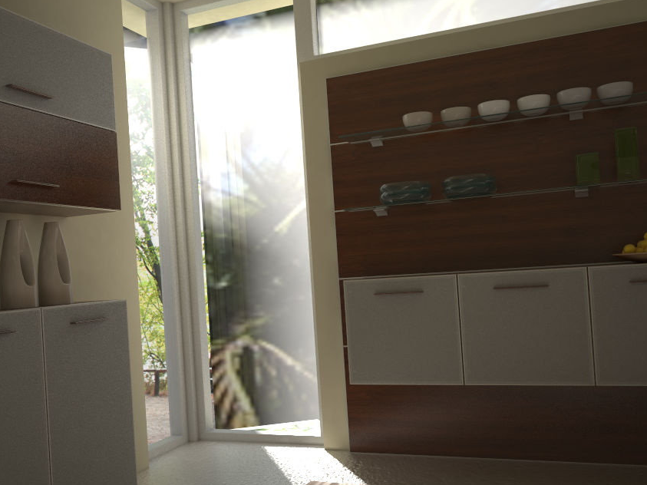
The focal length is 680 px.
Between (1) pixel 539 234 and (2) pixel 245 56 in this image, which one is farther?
(2) pixel 245 56

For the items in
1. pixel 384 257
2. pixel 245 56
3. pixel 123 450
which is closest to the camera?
pixel 123 450

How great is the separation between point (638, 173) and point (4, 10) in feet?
9.62

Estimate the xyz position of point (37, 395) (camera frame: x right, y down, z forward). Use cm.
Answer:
(-117, 63, 273)

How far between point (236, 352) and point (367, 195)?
4.57 ft

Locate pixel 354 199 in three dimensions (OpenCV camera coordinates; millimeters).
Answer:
(186, -257, 4062)

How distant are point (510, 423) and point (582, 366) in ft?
2.08

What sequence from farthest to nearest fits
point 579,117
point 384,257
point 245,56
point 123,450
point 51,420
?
1. point 245,56
2. point 384,257
3. point 579,117
4. point 123,450
5. point 51,420

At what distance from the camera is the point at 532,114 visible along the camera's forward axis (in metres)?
3.58

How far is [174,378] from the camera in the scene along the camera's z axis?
4.47 meters

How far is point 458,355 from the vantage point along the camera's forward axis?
3.49m

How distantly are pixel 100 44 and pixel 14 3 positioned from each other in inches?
25.1

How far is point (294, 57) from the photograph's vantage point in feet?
14.4

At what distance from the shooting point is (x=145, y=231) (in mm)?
4301

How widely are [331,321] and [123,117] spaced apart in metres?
1.74

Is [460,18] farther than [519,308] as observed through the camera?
Yes

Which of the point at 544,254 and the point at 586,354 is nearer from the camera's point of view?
the point at 586,354

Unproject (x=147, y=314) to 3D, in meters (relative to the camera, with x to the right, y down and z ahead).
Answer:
(-1.11, 0.45, 4.25)

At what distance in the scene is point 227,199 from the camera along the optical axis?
454 centimetres

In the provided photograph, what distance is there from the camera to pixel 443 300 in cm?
352

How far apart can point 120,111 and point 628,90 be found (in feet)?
8.98

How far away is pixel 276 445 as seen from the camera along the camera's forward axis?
431 cm

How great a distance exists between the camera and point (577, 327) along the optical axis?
330 cm
